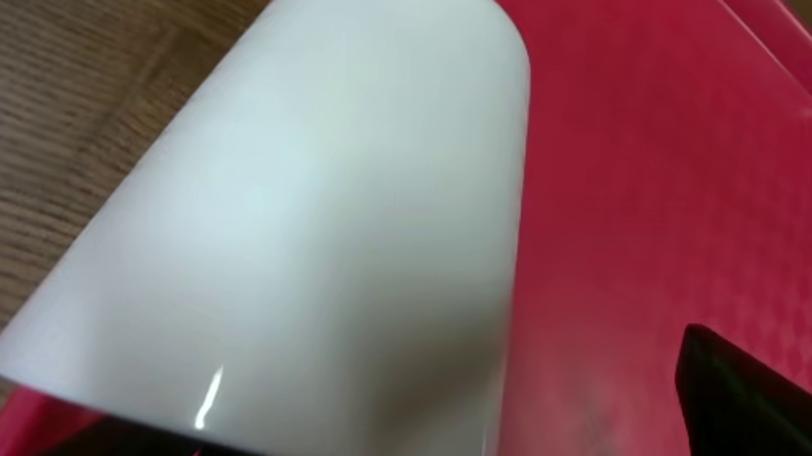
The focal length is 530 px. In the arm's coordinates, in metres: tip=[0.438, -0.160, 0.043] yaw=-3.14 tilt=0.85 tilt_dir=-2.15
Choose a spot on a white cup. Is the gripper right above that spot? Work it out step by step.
White cup: pixel (264, 312)
Going straight down, the gripper lands at: (477, 353)
Error right in the picture ~ -0.038 m
Error up in the picture ~ 0.007 m
Picture right, in the arm's axes = (cos(yaw), sin(yaw)) = (cos(-3.14), sin(-3.14)) = (-1.000, -0.002)
Picture up, in the arm's axes = (-sin(yaw), cos(yaw)) = (0.002, -1.000)
Move = error right * picture right + error up * picture up = -0.038 * (-1.000, -0.002) + 0.007 * (0.002, -1.000) = (0.038, -0.007) m
New position = tip + move = (0.438, -0.160) + (0.038, -0.007) = (0.476, -0.167) m
Distance to move = sqrt(0.038**2 + (-0.007)**2) = 0.039 m
Lined up (within 0.02 m)? 0.039 >= 0.02, so no
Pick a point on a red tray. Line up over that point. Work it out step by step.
Red tray: pixel (706, 206)
Going straight down, the gripper lands at: (477, 353)
Error right in the picture ~ 0.141 m
Error up in the picture ~ 0.046 m
Picture right, in the arm's axes = (cos(yaw), sin(yaw)) = (cos(-3.14), sin(-3.14)) = (-1.000, -0.002)
Picture up, in the arm's axes = (-sin(yaw), cos(yaw)) = (0.002, -1.000)
Move = error right * picture right + error up * picture up = 0.141 * (-1.000, -0.002) + 0.046 * (0.002, -1.000) = (-0.141, -0.046) m
New position = tip + move = (0.438, -0.160) + (-0.141, -0.046) = (0.297, -0.206) m
Distance to move = sqrt((-0.141)**2 + (-0.046)**2) = 0.148 m
Lined up to begin with (within 0.02 m)? 0.148 >= 0.02, so no
